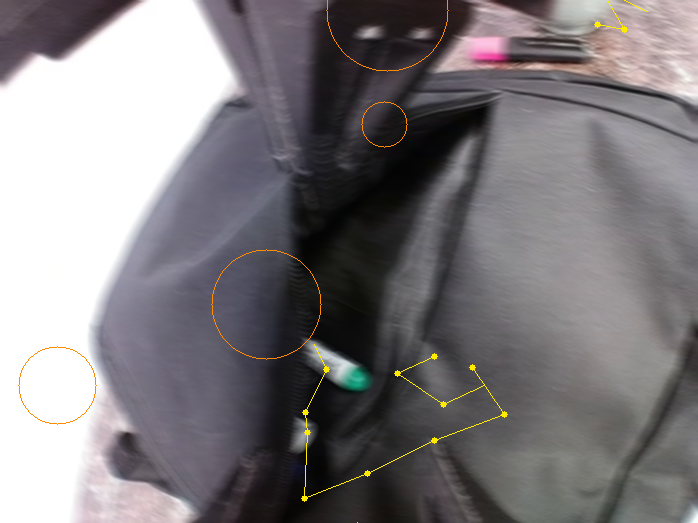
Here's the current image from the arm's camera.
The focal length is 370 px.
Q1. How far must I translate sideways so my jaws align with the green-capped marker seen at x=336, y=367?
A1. Left by 0.4 centimetres

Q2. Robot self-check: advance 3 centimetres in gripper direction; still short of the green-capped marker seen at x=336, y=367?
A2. Yes

